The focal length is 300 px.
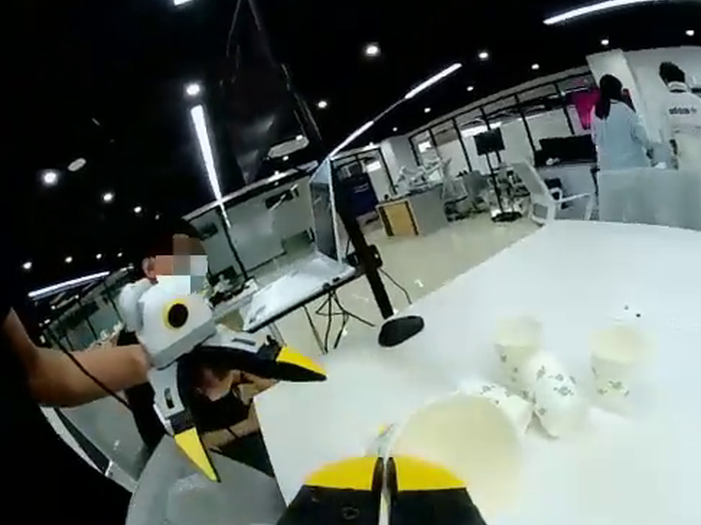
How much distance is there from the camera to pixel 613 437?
0.194 m

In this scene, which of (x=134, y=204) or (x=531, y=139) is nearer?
(x=134, y=204)

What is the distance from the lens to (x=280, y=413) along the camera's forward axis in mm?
503

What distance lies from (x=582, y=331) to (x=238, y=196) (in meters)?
5.959

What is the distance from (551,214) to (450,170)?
4.081m

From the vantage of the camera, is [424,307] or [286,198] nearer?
[424,307]

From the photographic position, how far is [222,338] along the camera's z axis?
285 mm

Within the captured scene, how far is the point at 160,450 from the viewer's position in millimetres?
253

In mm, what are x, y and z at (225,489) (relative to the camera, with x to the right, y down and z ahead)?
(-167, 272, 276)

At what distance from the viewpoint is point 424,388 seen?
1.410ft

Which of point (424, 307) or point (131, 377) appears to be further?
point (424, 307)

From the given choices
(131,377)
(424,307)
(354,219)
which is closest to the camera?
(131,377)

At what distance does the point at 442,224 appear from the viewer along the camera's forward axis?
516.0 cm

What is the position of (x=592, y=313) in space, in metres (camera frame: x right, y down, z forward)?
(0.433, 0.077, 0.415)

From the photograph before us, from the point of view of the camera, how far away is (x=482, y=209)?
5.227 m

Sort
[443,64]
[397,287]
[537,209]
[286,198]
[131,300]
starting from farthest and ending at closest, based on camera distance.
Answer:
[286,198], [443,64], [397,287], [537,209], [131,300]

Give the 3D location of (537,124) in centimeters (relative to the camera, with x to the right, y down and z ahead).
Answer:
(331.5, -272.1, 444.4)

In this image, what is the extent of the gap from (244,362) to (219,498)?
192 mm

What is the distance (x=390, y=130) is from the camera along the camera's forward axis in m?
5.742

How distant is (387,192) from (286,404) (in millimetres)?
5632

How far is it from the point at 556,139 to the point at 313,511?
5086 millimetres

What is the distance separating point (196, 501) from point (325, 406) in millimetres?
283

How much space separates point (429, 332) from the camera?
0.591 m
